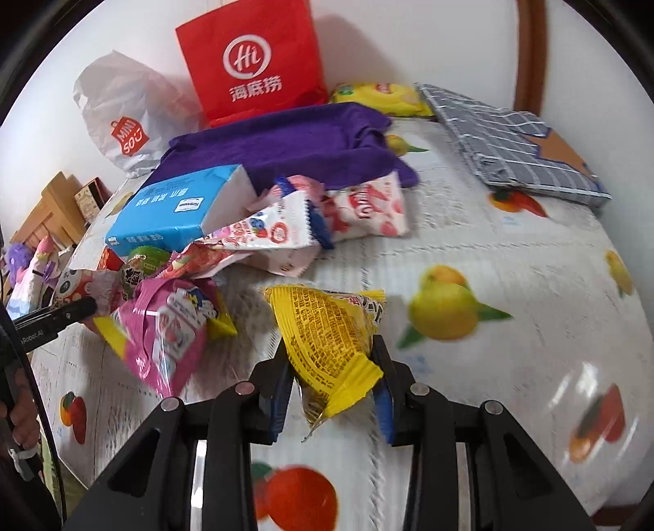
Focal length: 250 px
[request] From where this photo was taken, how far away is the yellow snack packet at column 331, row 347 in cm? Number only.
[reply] 8.7
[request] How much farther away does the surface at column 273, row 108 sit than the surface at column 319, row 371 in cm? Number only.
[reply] 27.1
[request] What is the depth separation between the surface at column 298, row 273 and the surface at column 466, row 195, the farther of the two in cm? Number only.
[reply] 3.6
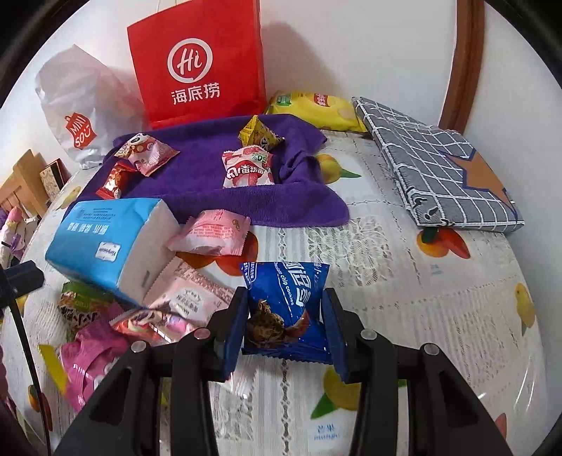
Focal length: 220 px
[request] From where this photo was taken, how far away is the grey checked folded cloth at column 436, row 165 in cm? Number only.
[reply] 26.5
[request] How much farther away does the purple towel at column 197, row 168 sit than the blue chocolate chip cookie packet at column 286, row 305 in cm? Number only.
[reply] 17.2
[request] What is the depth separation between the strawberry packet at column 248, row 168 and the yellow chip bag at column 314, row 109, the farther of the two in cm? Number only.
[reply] 11.0
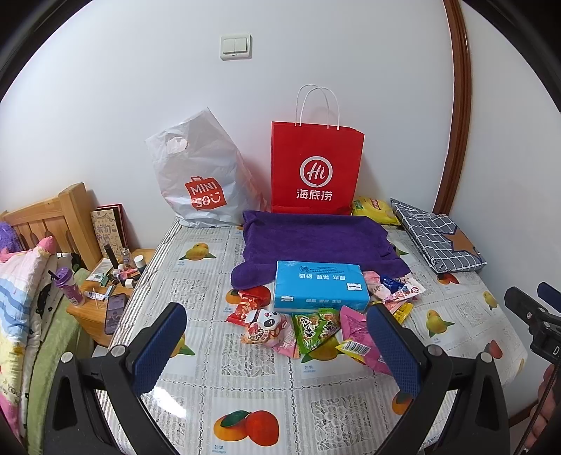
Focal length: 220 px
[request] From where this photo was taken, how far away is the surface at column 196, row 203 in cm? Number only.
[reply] 51.9
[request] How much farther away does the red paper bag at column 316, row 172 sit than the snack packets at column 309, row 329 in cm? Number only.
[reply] 22.3
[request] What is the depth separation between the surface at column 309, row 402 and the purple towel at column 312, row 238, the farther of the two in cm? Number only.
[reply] 31.4
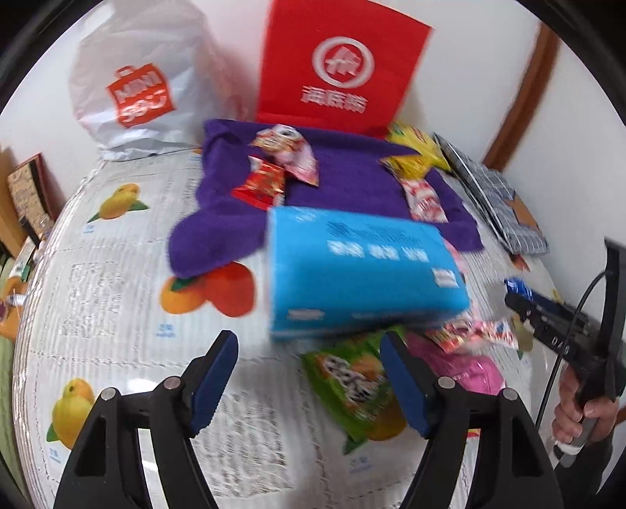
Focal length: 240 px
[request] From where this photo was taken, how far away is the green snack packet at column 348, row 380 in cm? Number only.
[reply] 14.1
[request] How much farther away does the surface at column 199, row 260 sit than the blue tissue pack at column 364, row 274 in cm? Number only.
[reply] 3.1
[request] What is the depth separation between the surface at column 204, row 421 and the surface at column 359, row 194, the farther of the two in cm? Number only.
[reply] 23.0
